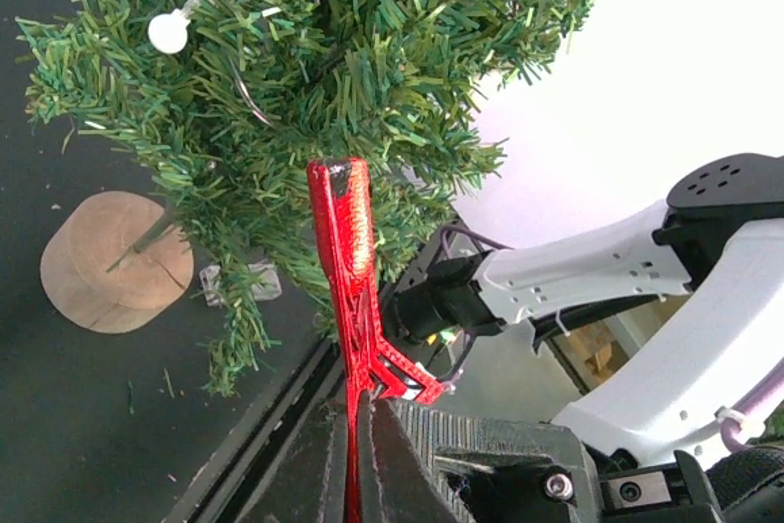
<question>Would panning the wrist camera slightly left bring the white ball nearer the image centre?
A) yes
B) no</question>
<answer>A</answer>
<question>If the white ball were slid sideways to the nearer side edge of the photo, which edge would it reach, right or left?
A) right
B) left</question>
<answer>B</answer>
